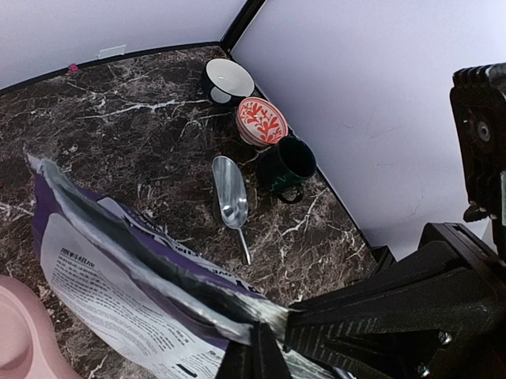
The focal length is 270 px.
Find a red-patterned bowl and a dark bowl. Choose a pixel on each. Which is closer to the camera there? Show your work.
Red-patterned bowl: at (262, 124), depth ≈ 57.0 cm
Dark bowl: at (227, 83), depth ≈ 50.8 cm
Comparison: 50.8 < 57.0
Answer: dark bowl
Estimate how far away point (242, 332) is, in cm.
8.2
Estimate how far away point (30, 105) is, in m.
0.347
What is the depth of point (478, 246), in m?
0.091
